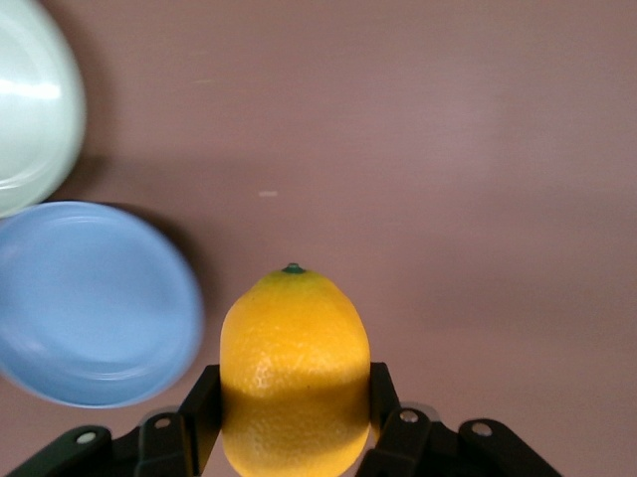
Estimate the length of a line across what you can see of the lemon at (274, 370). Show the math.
True span ≈ 5.5 cm
Edges: (220, 370), (368, 370)
Span in the image = 368 - 220 = 148 px
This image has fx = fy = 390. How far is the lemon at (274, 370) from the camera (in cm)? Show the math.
Distance from the camera = focal length * true span / span in the image = 390 * 5.5 / 148 = 14.5 cm
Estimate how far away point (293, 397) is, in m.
0.129
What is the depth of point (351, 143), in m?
0.331
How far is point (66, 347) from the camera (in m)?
0.355
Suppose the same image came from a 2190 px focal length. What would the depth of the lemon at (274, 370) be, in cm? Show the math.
Distance from the camera = focal length * true span / span in the image = 2190 * 5.5 / 148 = 81.4 cm
